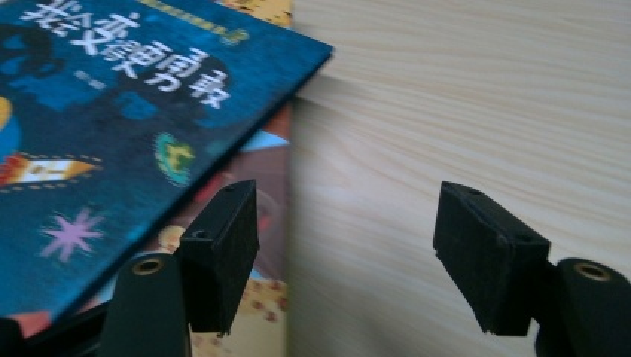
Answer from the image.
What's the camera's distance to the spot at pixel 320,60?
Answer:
7.0 in
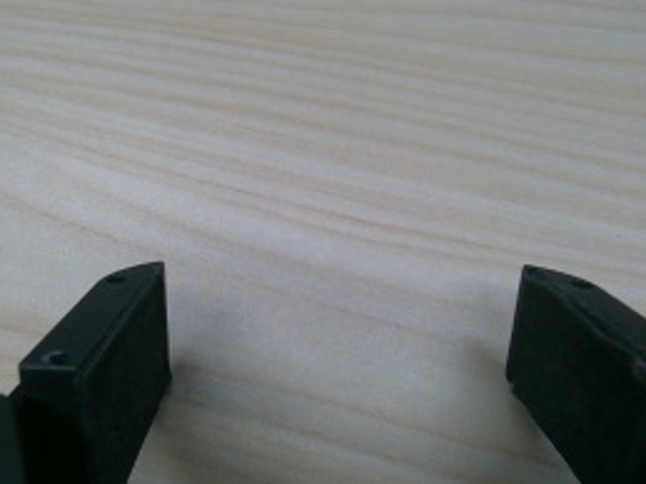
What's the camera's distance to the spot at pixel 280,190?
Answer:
5.0 in
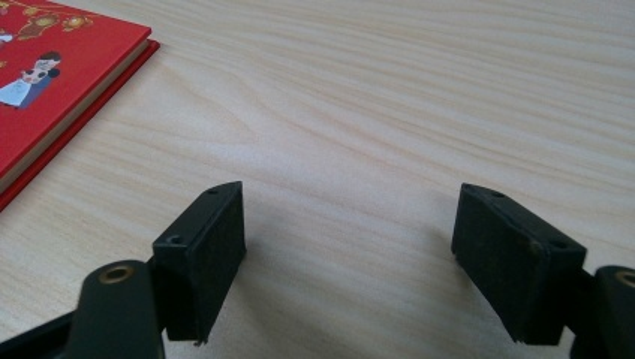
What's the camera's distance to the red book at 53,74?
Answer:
5.1 in
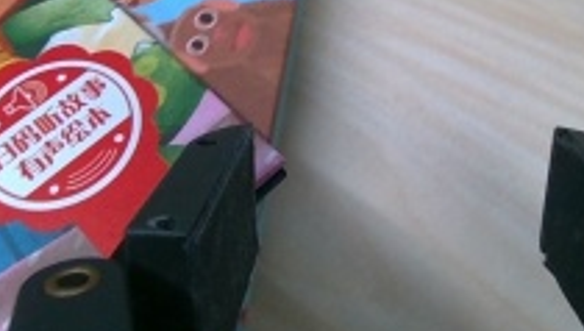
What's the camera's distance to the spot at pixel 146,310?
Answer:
2.7 in
